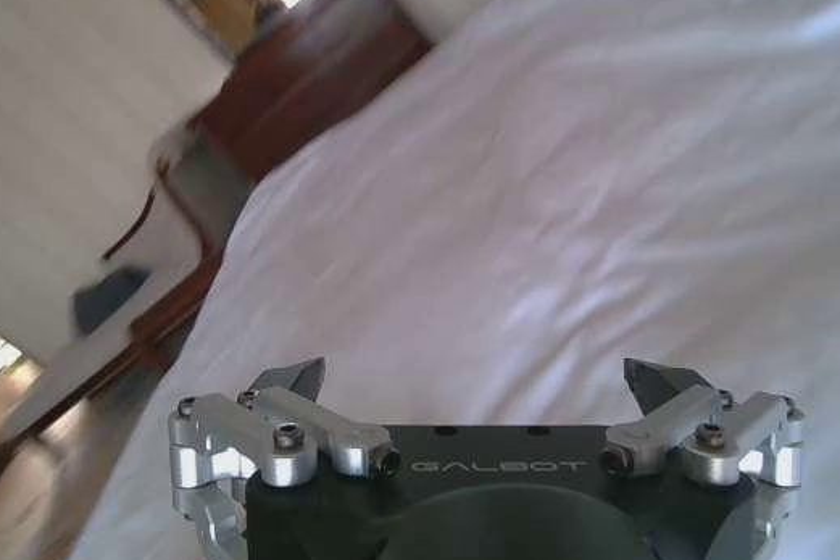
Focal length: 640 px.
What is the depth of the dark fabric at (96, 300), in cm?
337.6
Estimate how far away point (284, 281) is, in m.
0.913
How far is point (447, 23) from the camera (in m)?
3.299
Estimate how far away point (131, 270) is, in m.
3.522
